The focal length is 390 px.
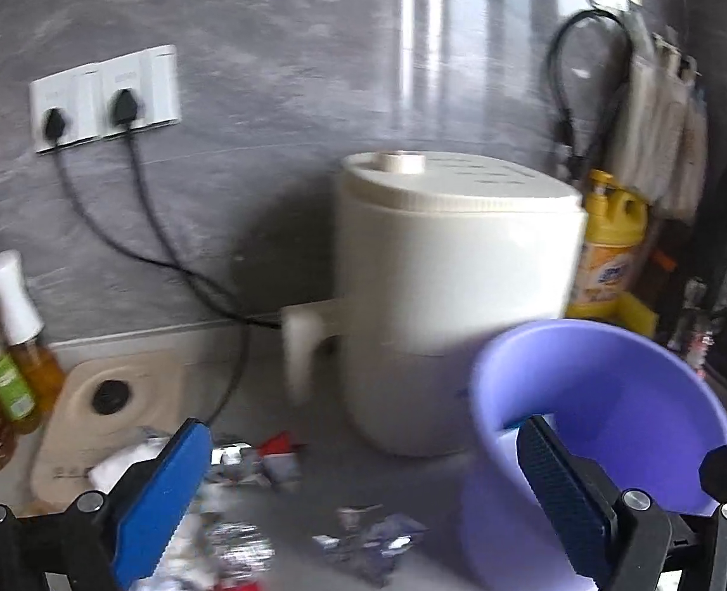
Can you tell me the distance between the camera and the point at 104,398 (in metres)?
0.359

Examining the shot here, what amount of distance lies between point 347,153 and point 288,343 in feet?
0.734

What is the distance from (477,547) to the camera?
9.13 inches

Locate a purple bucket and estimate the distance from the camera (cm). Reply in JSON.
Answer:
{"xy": [604, 414], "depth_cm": 28.4}

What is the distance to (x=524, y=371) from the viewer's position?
0.908 feet

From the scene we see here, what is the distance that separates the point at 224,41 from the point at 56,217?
0.275m

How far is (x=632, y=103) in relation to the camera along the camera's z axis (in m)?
0.420

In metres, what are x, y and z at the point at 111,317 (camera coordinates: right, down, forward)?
(-0.324, 0.025, 0.426)

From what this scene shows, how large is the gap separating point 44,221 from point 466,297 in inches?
18.34

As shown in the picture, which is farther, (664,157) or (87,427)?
(664,157)

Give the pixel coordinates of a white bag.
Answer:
(122, 465)

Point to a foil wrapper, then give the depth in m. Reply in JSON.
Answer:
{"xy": [369, 541], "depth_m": 0.240}

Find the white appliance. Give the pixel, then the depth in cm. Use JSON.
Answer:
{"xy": [458, 312], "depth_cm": 27.0}

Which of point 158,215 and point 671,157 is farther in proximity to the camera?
point 671,157

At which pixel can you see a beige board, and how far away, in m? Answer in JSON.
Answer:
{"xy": [109, 408], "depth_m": 0.355}

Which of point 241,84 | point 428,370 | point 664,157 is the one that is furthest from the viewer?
point 664,157

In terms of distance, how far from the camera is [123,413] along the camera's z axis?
0.353 meters

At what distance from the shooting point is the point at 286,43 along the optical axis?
34.4 centimetres

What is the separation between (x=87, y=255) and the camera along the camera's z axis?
0.382m

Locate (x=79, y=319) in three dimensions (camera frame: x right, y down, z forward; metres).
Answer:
(-0.371, 0.027, 0.412)

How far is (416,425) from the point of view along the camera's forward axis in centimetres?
32.7

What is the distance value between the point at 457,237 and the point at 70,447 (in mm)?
419
